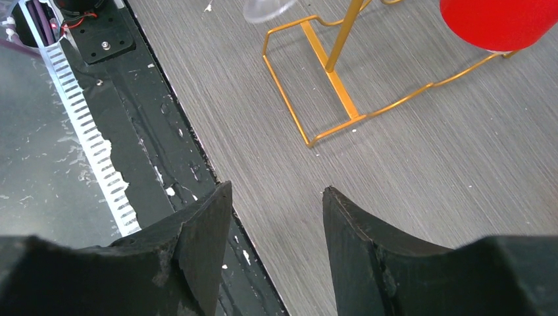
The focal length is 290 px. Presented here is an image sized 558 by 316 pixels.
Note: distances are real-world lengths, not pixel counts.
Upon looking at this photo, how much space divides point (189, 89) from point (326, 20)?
226mm

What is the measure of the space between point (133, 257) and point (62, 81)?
43.7 cm

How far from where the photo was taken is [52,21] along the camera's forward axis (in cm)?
39.6

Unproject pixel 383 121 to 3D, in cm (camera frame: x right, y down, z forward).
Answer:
(14.3, -5.2, 39.5)

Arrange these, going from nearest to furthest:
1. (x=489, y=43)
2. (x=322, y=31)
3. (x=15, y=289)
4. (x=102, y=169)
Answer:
1. (x=15, y=289)
2. (x=489, y=43)
3. (x=102, y=169)
4. (x=322, y=31)

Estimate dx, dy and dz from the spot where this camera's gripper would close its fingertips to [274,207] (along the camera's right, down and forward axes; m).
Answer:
(-0.005, 0.044, 0.211)

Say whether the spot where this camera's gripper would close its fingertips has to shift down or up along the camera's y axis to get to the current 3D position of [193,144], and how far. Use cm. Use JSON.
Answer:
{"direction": "up", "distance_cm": 3.6}

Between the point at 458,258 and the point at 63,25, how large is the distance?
523 mm

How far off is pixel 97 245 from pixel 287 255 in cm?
22.8

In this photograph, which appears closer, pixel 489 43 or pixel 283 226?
pixel 489 43

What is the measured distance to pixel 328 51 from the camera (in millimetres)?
413

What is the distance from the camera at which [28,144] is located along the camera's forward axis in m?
0.355

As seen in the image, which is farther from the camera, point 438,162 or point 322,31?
point 322,31

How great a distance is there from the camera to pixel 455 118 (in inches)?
15.83

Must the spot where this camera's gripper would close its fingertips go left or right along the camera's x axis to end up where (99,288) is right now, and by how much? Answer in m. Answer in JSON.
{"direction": "left", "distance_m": 0.027}

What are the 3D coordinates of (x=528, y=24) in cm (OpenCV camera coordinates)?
(17.2, -9.3, 19.5)

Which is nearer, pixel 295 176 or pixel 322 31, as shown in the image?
pixel 295 176

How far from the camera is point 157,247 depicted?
0.066 metres

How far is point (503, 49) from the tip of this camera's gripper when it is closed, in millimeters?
210

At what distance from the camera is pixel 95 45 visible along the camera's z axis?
38.5 cm

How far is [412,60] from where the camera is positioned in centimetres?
41.8

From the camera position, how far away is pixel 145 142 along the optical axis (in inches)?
14.45

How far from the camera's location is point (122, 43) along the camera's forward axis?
388mm

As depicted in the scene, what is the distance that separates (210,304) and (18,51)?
46.8 centimetres

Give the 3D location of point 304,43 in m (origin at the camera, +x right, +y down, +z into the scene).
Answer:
(0.034, -0.169, 0.413)

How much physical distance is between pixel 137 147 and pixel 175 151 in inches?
1.89

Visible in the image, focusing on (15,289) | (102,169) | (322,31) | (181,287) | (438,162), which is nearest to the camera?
(15,289)
